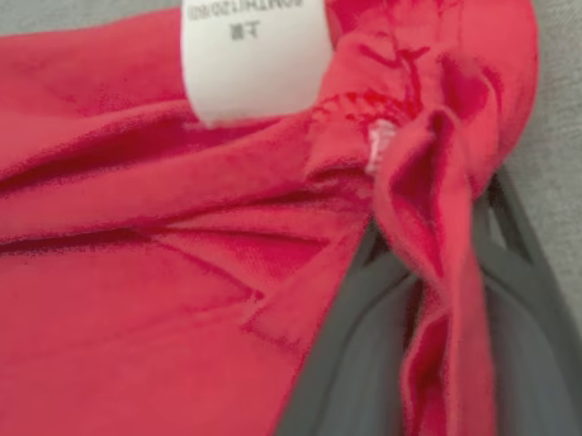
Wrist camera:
Give the 3D distance separating pixel (370, 359) and pixel (159, 197).

2.7 inches

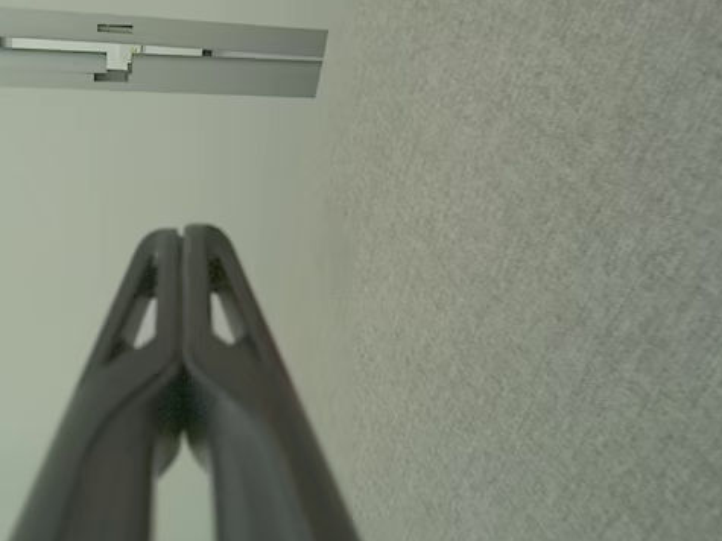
Give the 3D distance separating pixel (183, 146) and pixel (678, 167).

26.3 inches

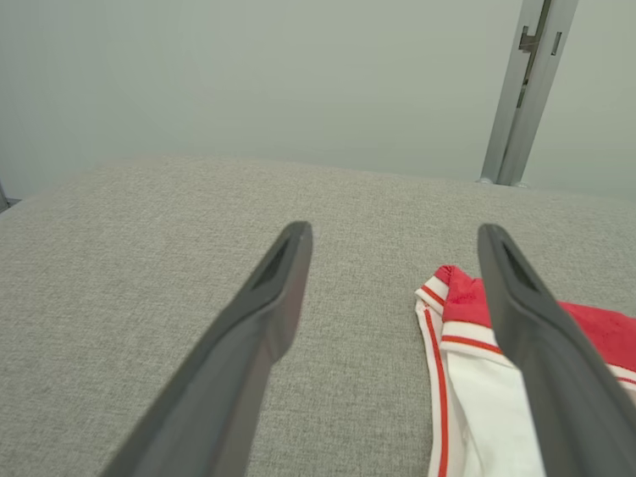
Give the 3D distance separating pixel (121, 371) and pixel (9, 267).

5.7 inches

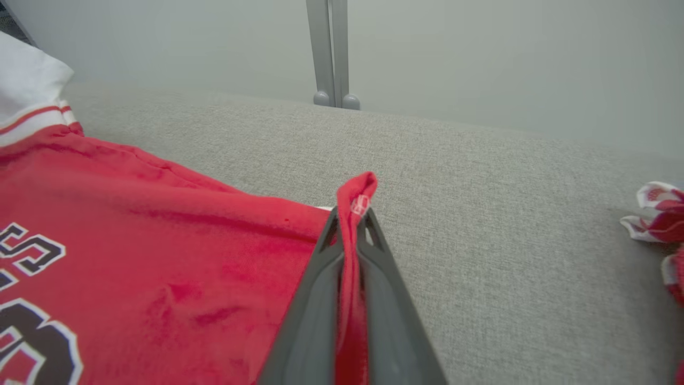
Give the 3D distance separating pixel (135, 272) and pixel (384, 107).

21.2 inches

